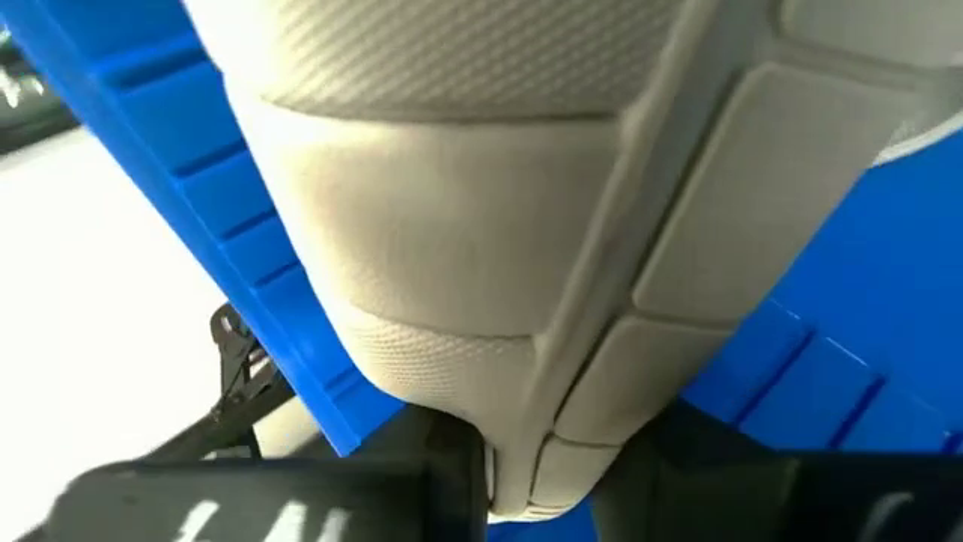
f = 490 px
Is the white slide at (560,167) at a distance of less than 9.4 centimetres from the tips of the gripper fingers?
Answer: yes
